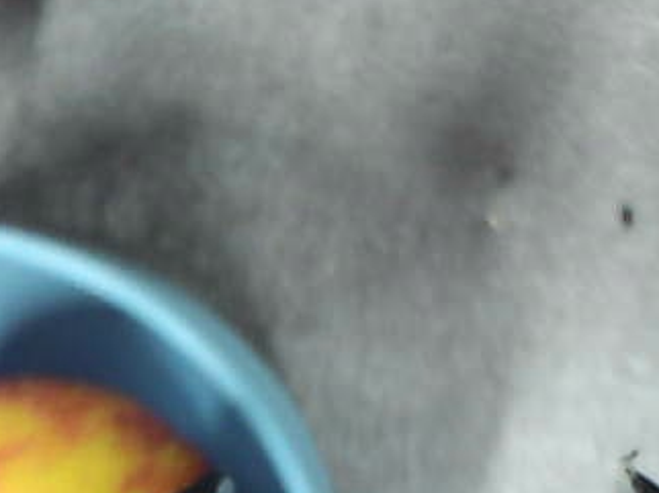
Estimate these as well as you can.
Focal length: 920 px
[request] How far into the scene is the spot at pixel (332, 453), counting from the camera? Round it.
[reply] 7 in
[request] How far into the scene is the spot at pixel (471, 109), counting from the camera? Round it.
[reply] 7 in
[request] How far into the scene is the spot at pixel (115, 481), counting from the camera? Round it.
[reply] 6 in
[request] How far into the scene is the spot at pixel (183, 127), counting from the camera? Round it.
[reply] 7 in
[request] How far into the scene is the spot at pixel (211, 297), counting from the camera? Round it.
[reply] 7 in
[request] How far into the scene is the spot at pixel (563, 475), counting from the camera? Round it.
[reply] 7 in
